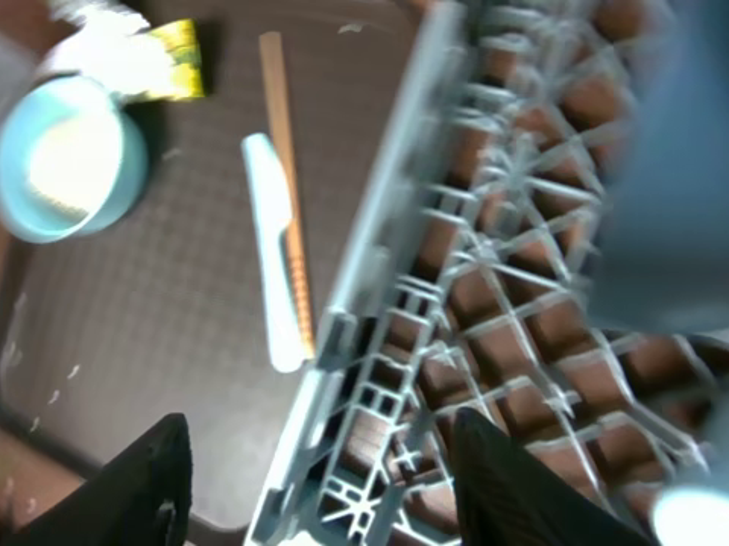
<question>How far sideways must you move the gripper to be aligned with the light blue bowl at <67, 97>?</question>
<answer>19.5 centimetres left</answer>
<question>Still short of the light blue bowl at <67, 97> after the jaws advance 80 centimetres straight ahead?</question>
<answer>no</answer>
